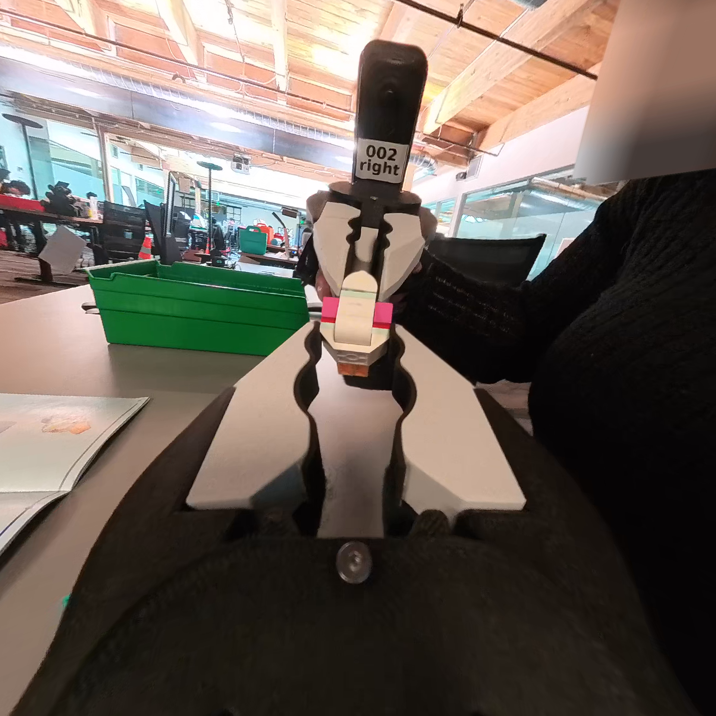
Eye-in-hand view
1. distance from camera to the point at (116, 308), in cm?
40.1 cm.
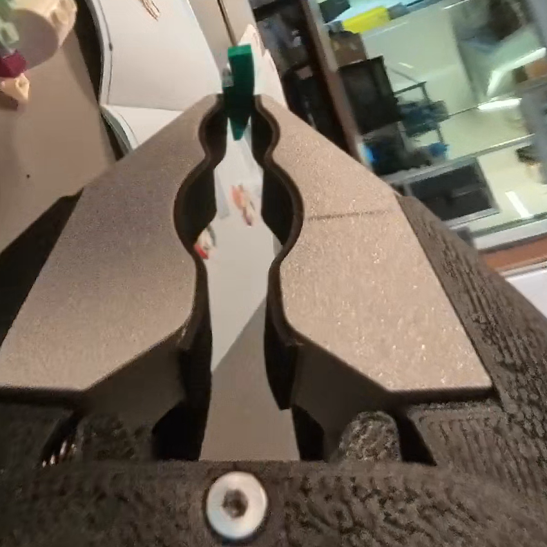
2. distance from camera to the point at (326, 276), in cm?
8.3 cm.
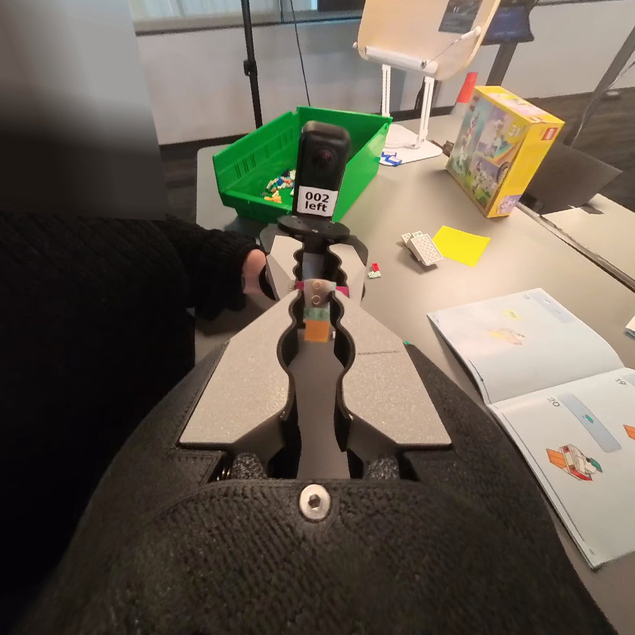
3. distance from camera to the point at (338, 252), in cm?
22.5 cm.
